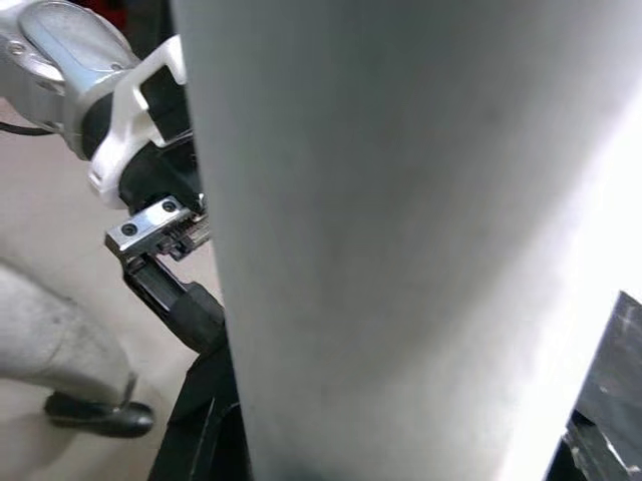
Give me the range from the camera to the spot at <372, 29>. 3.4 centimetres
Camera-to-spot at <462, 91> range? 3.4 centimetres
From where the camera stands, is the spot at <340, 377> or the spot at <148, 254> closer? the spot at <340, 377>
